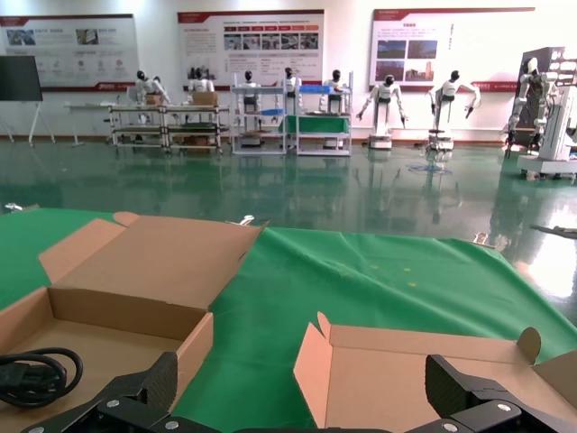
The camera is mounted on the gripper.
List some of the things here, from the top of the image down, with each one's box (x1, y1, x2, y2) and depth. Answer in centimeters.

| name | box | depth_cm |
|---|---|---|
| wall poster board | [370, 7, 535, 92] | 521.9 |
| wall poster board | [178, 10, 325, 90] | 541.5 |
| wall poster board | [0, 14, 139, 92] | 565.5 |
| black display screen | [0, 56, 42, 102] | 555.5 |
| white humanoid robot | [507, 58, 577, 176] | 330.4 |
| white humanoid robot | [276, 67, 303, 115] | 501.7 |
| white humanoid robot | [319, 69, 348, 149] | 506.0 |
| white humanoid robot | [428, 70, 481, 152] | 484.4 |
| white humanoid robot | [237, 70, 261, 146] | 520.8 |
| white humanoid robot | [135, 70, 171, 105] | 531.5 |
| metal shelf rack | [295, 71, 353, 156] | 518.3 |
| white humanoid robot | [357, 75, 407, 150] | 501.9 |
| open cardboard box | [192, 91, 218, 106] | 503.7 |
| metal shelf rack | [108, 105, 169, 149] | 555.5 |
| metal shelf rack | [163, 106, 230, 154] | 524.7 |
| workbench | [0, 209, 577, 432] | 50.1 |
| open cardboard box | [0, 213, 262, 433] | 46.4 |
| open cardboard box | [294, 313, 577, 432] | 36.2 |
| black power cable | [0, 347, 83, 409] | 34.9 |

